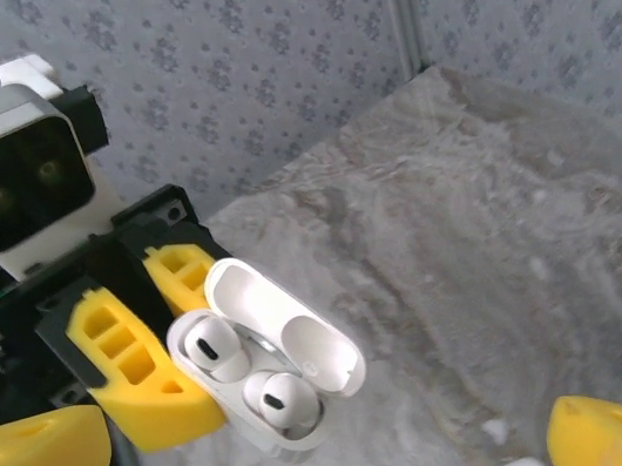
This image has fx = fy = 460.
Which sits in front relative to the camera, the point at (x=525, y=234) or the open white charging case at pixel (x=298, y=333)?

The open white charging case at pixel (x=298, y=333), it seems.

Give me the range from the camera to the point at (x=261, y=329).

Roughly 14.0 centimetres.

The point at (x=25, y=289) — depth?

I'd estimate 16.8 centimetres.

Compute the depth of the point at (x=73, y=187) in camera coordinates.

I'd say 16.5 centimetres.

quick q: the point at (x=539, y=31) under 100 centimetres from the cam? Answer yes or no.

Yes

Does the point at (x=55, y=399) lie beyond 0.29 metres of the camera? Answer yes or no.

No

